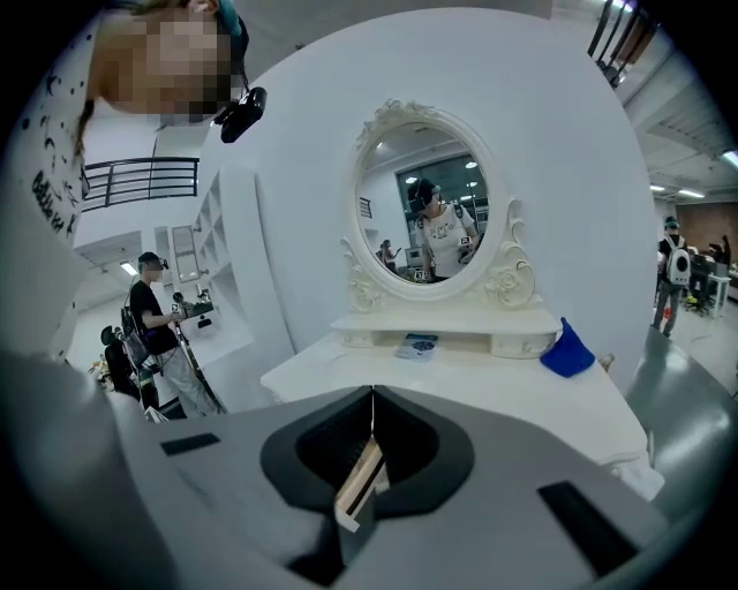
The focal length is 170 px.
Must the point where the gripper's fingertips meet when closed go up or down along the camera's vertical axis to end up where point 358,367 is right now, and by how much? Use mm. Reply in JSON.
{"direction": "down", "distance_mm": 160}

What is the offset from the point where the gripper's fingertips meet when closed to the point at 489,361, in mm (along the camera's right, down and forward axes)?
(328, 116, 296)

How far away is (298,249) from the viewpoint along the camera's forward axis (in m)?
0.890

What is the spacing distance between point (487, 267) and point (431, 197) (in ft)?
0.931

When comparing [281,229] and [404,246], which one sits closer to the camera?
[404,246]

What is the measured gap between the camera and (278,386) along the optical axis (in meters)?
0.475

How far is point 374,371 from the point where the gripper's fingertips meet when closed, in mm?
413

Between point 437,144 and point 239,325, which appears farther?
point 239,325

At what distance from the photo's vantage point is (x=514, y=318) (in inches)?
15.72

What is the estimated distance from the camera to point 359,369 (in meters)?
0.510

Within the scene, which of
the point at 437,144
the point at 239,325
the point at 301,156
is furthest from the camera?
the point at 239,325

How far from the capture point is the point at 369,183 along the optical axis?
23.06 inches

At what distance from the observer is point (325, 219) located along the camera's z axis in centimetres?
73.3

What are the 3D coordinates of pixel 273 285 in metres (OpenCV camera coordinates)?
(-0.659, -0.093, 1.100)

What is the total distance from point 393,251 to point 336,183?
39.3cm

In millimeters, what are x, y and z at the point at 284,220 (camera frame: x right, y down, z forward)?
(-496, -450, 894)

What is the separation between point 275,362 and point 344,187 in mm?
1133

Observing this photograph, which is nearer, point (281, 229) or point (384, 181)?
point (384, 181)

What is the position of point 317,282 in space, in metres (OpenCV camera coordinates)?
(-0.272, -0.081, 0.873)

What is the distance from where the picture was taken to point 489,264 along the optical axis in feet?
1.473

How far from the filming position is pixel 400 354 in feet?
1.765

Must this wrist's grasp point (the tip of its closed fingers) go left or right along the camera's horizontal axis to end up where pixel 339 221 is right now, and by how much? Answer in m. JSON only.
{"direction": "left", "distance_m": 0.124}

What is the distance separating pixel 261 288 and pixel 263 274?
9.3 cm

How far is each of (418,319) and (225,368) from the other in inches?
42.26

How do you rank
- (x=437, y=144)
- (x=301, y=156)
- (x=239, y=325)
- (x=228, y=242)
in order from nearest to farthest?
(x=437, y=144) → (x=301, y=156) → (x=228, y=242) → (x=239, y=325)

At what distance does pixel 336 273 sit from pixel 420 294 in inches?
15.69

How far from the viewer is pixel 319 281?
33.79 inches
